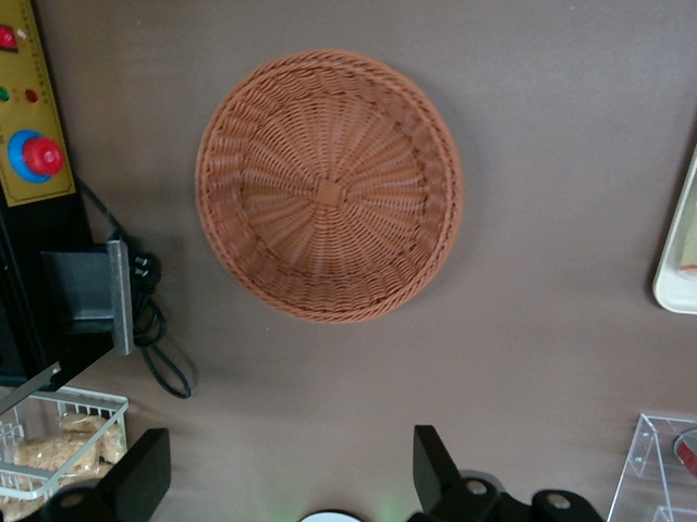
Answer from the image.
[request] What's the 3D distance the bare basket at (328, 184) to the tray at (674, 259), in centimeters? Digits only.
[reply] 39.6
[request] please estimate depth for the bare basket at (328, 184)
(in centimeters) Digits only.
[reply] 48.4
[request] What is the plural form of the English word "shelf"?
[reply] The plural form of "shelf" is "shelves".
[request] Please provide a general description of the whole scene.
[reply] The photo looks down on a plain grey surface with a round, woven item resting on it. Along the left side are a black machine with a yellow control panel, a coiled black cable and a white wire container holding wrapped goods. A white tray and a clear plastic container are partly visible on the right, and black gripper parts appear along the bottom edge.
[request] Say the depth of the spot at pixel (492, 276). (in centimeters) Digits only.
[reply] 50.9
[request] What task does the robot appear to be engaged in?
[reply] Possibly sorting packaged food items
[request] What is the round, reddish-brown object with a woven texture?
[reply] It is a shallow wicker basket.
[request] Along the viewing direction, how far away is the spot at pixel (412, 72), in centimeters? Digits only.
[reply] 44.8
